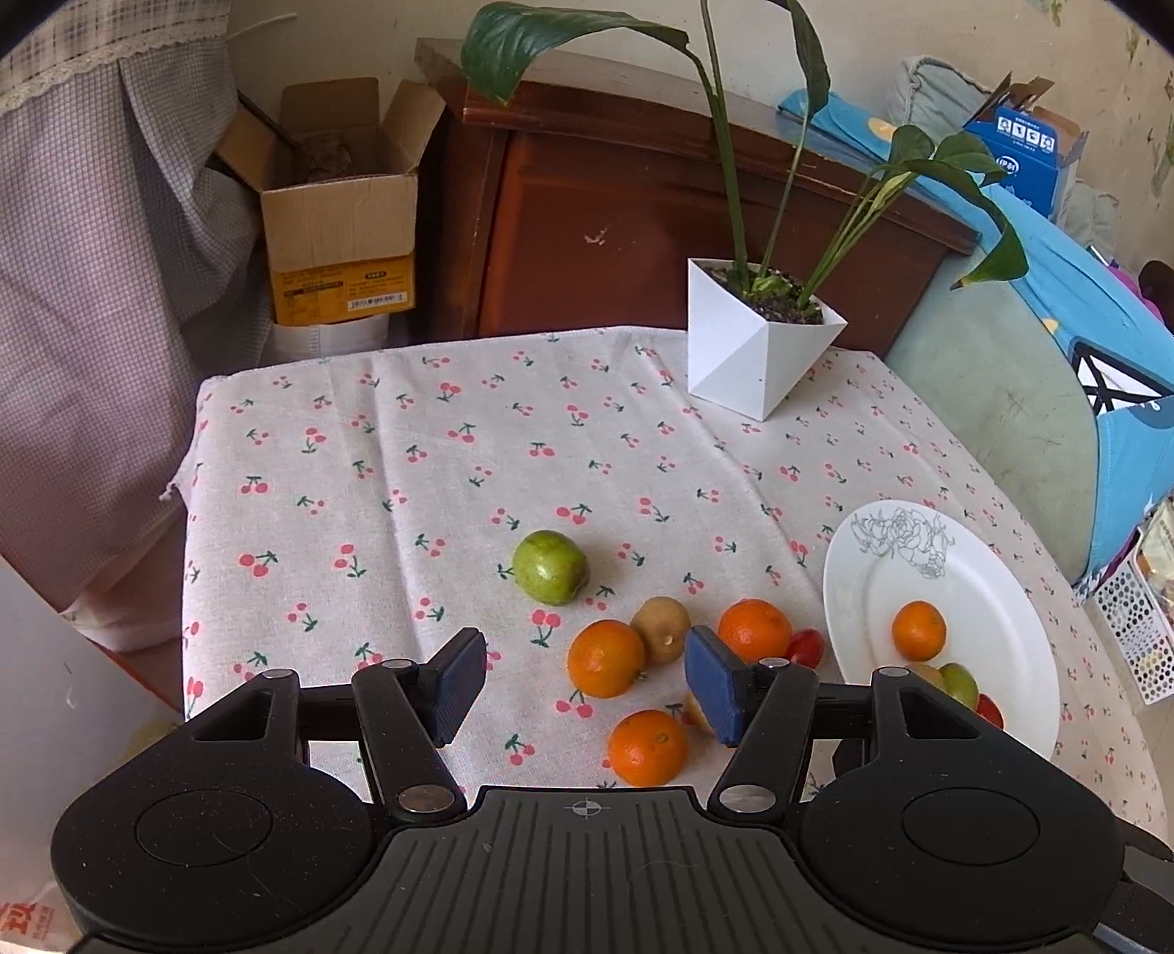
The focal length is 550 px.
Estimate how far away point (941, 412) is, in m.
0.488
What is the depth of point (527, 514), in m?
0.265
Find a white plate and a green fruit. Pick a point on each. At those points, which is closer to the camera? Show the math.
White plate: at (894, 555), depth ≈ 30.1 cm
Green fruit: at (552, 571), depth ≈ 21.8 cm
Comparison: 21.8 < 30.1
Closer to the camera: green fruit
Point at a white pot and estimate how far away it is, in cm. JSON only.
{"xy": [748, 359], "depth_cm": 32.4}
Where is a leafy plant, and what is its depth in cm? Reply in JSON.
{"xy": [486, 64], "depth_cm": 15.5}
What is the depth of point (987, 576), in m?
0.305
